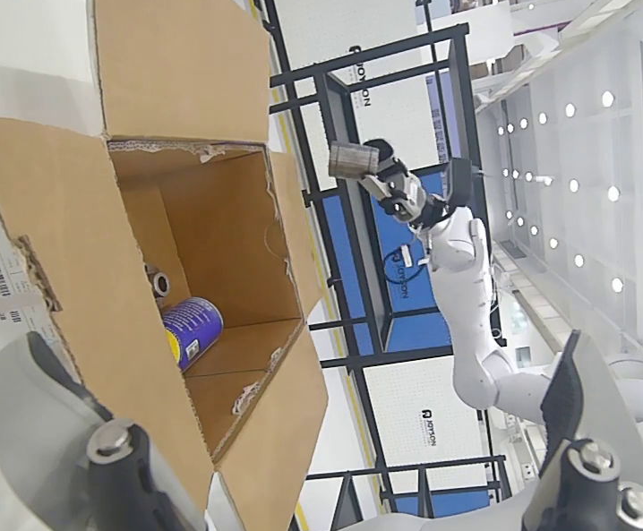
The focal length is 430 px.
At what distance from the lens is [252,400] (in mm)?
390

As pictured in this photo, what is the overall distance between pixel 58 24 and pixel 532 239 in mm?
6708

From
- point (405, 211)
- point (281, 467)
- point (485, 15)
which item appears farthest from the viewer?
point (485, 15)

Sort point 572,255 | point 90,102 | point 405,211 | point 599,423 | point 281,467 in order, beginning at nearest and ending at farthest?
point 599,423, point 281,467, point 90,102, point 405,211, point 572,255

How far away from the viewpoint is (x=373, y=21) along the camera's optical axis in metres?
3.077

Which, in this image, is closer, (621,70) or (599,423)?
(599,423)

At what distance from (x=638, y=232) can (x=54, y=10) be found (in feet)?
18.924

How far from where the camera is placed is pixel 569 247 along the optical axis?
5.868 meters

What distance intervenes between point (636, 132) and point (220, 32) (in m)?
5.661

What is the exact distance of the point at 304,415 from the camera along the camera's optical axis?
19.25 inches

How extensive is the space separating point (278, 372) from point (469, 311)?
0.419 metres

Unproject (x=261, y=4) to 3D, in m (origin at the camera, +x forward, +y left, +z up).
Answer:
(3.223, 0.411, 1.824)

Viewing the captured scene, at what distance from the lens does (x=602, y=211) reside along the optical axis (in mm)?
5301

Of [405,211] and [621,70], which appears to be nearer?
[405,211]

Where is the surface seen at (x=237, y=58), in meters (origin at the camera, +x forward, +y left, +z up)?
(0.423, 0.076, 0.189)

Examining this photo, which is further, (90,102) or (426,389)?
(426,389)

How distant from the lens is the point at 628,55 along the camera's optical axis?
461.3 centimetres

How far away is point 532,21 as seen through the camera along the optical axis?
4.633 meters

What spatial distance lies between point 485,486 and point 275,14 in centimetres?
416.6

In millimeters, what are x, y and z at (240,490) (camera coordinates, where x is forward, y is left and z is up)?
(317, 63, -173)

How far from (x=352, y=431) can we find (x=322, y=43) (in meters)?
2.954

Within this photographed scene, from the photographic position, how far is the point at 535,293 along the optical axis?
19.675 ft

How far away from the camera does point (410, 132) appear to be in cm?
319.6
